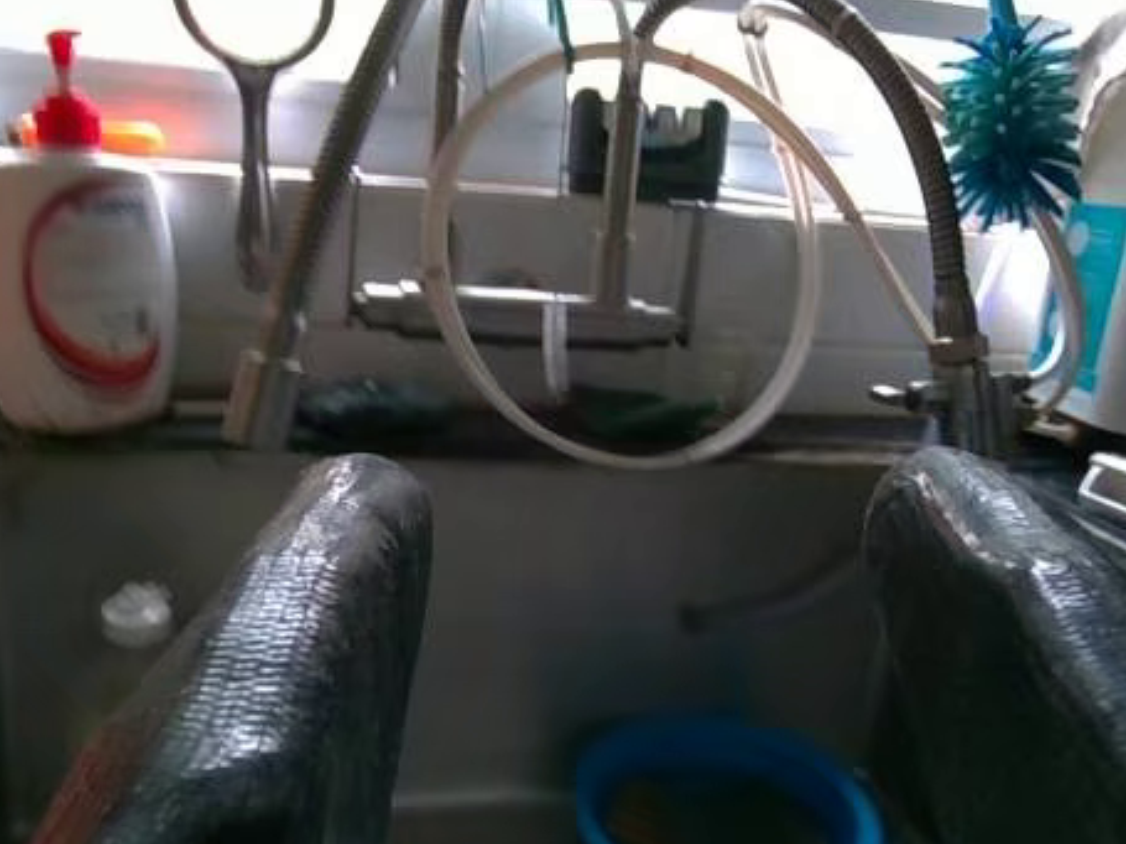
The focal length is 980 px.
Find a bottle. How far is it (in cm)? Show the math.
Position in the image: (73, 271)
Endpoints: (58, 33), (84, 428)
Span in pixels = √((84 - 58)² + (428 - 33)²) = 396 px
Real span ≈ 18.5 cm
Distance = focal length × real span / span in pixels = 980 × 18.5 / 396 = 45.8 cm
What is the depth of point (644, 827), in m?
0.532
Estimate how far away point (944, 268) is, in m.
0.410
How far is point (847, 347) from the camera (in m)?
0.608
